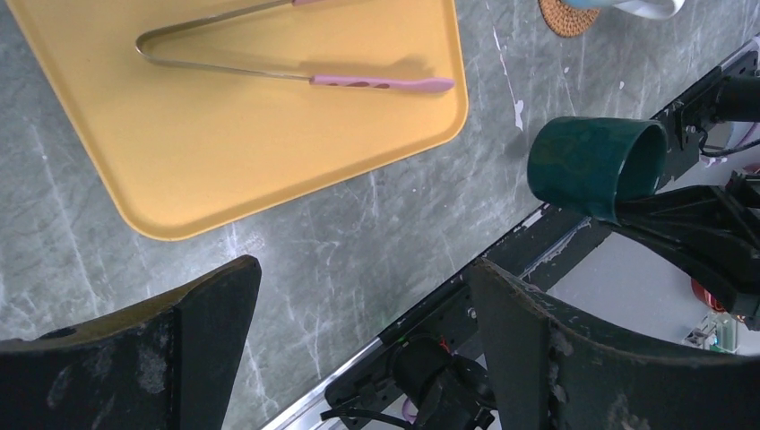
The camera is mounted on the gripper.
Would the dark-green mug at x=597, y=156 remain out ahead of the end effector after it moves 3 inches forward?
Yes
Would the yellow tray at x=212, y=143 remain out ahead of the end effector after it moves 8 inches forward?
No
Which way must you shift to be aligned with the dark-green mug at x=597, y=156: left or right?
Right
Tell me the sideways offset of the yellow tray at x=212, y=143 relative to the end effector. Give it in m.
Left: 0.122 metres
